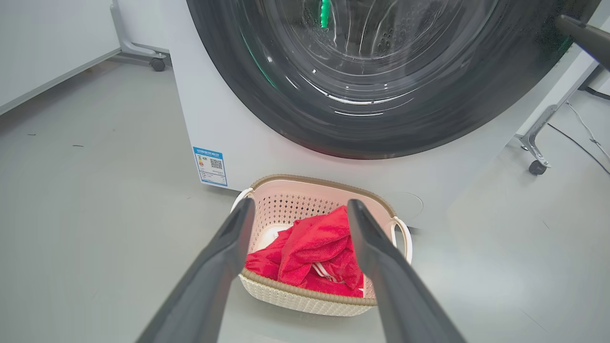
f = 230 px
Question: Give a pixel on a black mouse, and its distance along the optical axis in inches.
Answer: I can't answer that: there isn't a black mouse in the photo.

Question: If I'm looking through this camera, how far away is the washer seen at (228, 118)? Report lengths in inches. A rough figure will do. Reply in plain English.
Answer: It's 16 inches away.

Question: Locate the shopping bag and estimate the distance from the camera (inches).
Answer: The camera can't see the shopping bag from here.

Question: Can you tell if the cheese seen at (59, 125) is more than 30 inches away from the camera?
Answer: I can't tell, because I don't see any cheese.

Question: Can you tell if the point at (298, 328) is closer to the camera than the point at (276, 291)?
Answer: No.

